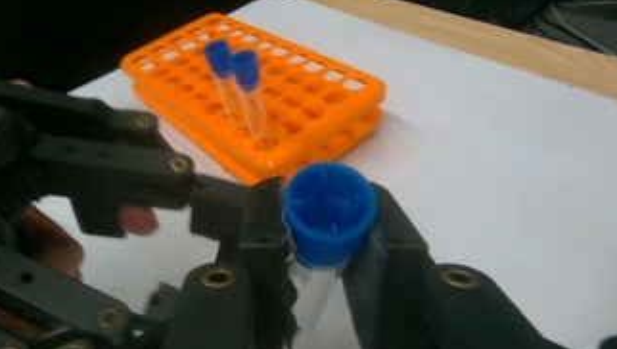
> Depth of the surface at (527, 211) from the viewer?
[1] 0.62 m
[2] 0.28 m
[2]
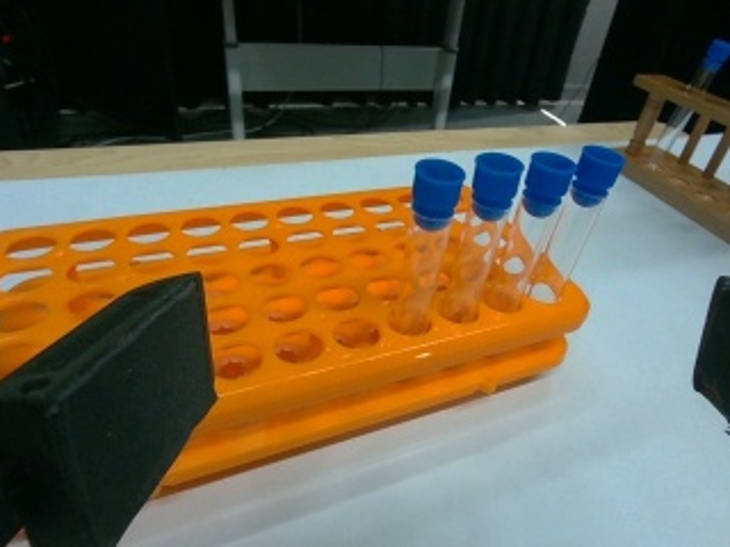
> Depth of the surface at (217, 158) from the viewer?
[1] 0.97 m
[2] 0.45 m
[2]
